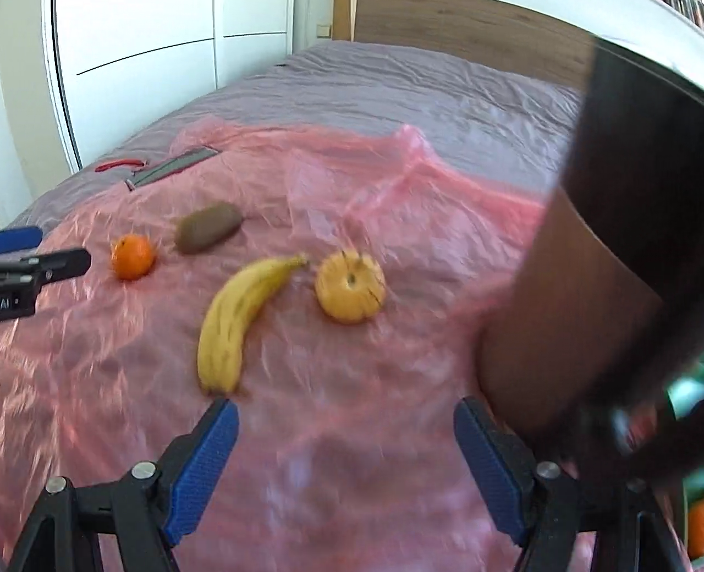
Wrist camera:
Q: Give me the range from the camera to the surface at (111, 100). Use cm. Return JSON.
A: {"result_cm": 72.6}
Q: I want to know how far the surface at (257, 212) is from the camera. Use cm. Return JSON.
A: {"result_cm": 33.3}
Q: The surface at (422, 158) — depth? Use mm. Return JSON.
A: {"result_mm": 399}
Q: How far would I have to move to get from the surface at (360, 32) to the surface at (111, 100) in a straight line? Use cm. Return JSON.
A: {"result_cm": 120.7}
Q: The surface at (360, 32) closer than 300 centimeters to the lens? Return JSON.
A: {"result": true}
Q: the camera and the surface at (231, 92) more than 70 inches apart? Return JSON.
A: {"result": false}
